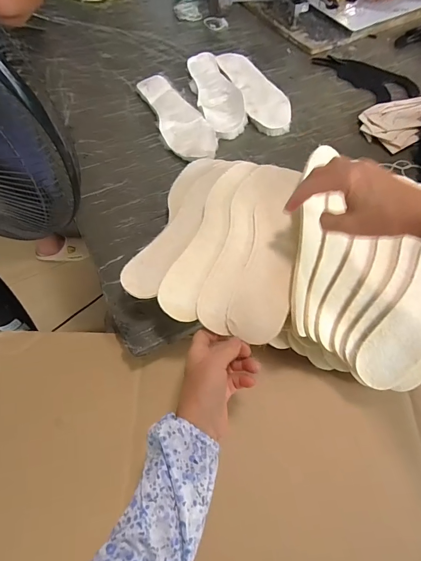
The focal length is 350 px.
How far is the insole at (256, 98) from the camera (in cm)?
73.4
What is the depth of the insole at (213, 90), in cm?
72.6
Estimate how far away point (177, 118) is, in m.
0.671
